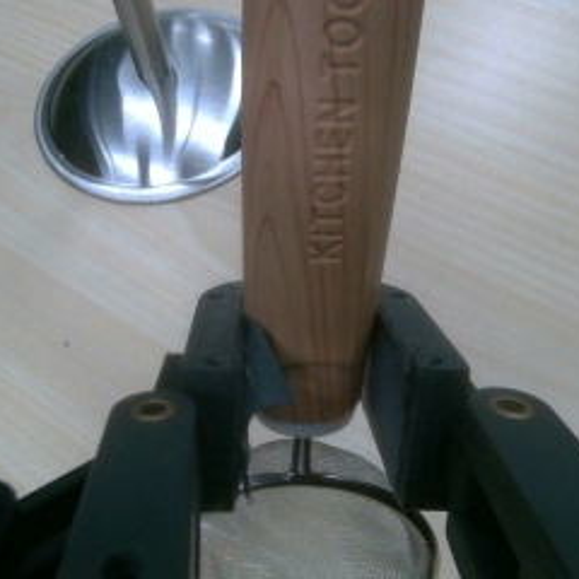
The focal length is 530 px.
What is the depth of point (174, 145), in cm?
28.2
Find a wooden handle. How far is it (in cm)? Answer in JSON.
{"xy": [329, 54], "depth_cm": 7.0}
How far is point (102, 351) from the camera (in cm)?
24.2
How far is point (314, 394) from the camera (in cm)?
9.2
